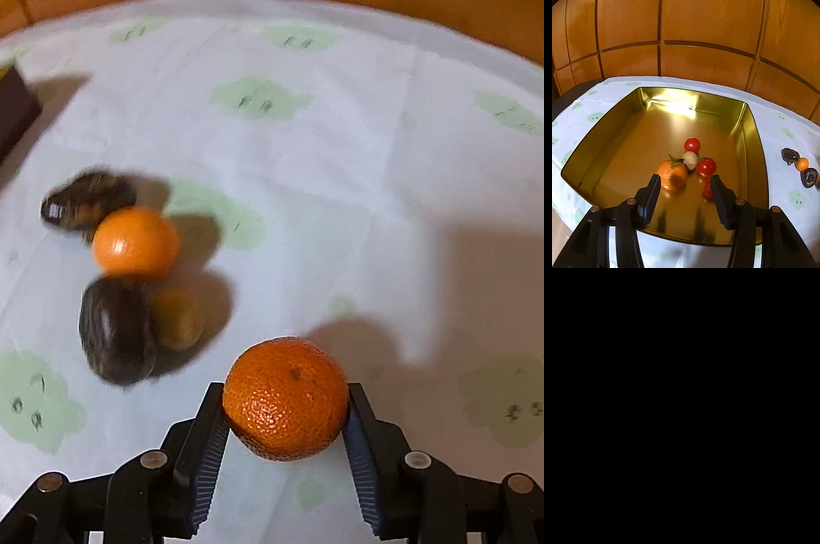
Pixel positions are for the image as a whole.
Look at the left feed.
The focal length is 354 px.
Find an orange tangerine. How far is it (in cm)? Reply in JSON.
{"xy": [286, 396], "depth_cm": 9.8}
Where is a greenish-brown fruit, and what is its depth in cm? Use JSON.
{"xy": [180, 322], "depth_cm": 13.2}
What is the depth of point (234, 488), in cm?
12.4
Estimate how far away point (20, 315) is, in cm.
15.0
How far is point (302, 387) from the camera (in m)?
0.099
